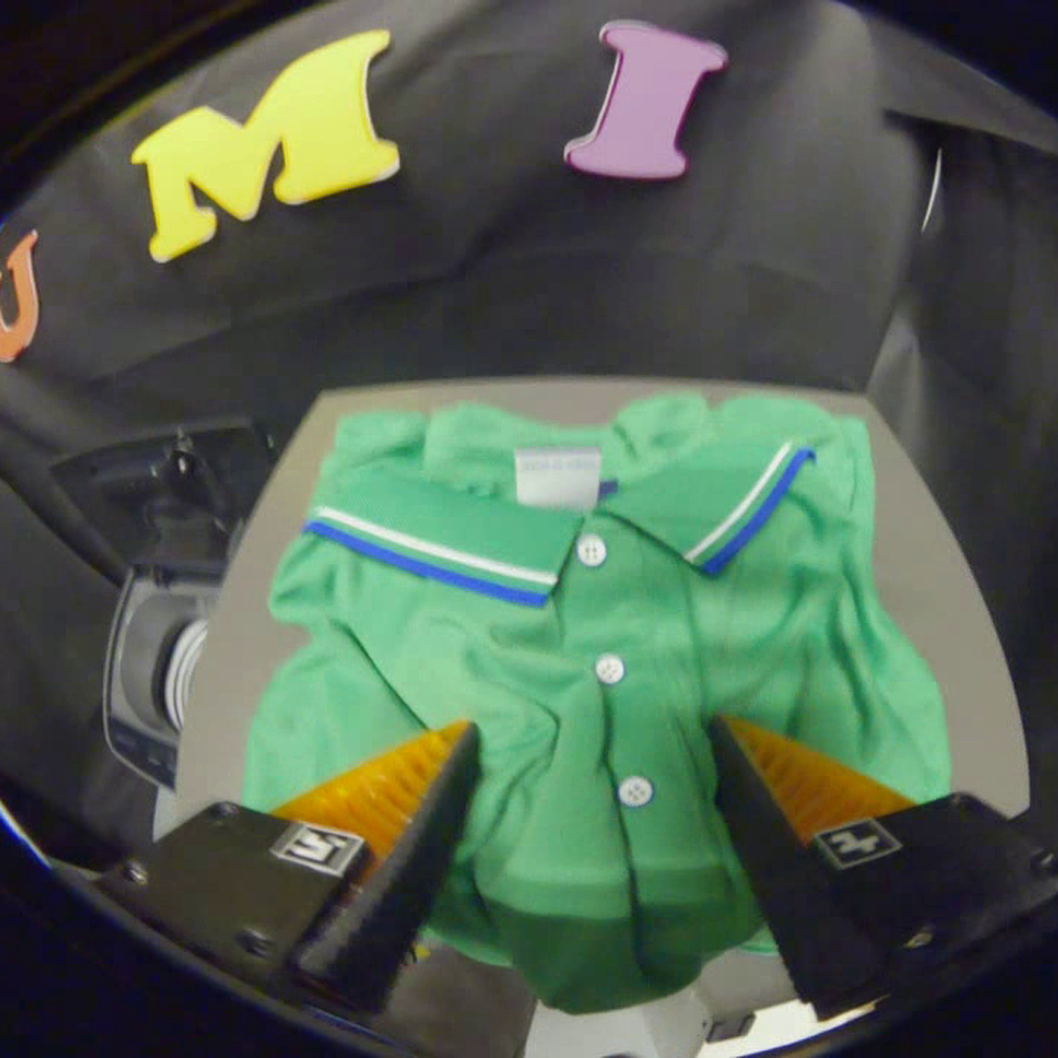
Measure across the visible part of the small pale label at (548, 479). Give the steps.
Physical span: about 3.0 cm
Edge pixels: (516, 479), (600, 479)
Apparent span = 600 - 516 = 84 px
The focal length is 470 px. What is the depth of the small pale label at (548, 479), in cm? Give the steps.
Distance from the camera = focal length * physical span / apparent span = 470 * 3.0 / 84 = 16.8 cm
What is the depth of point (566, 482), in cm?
16.6
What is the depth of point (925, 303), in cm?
39.5
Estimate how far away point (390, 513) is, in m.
0.164
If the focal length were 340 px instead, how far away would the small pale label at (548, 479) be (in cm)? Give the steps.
Distance from the camera = focal length * physical span / apparent span = 340 * 3.0 / 84 = 12.1 cm
